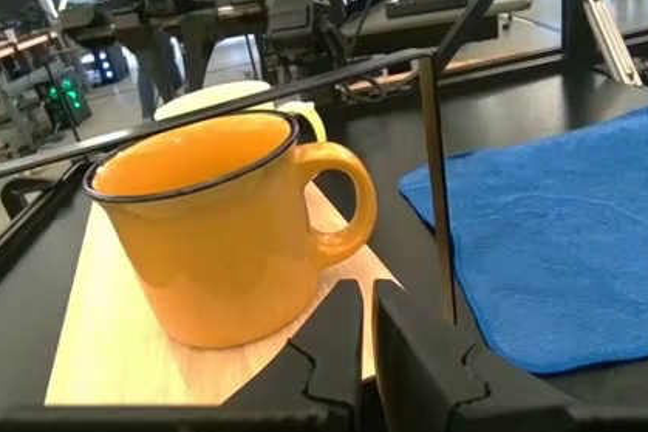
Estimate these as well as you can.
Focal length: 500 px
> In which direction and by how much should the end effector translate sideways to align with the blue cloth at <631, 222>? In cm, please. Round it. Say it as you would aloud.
Twenty-one centimetres to the right
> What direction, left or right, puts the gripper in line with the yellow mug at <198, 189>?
Left
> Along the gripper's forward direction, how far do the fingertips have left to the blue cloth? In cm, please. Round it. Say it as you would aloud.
Twenty-three centimetres
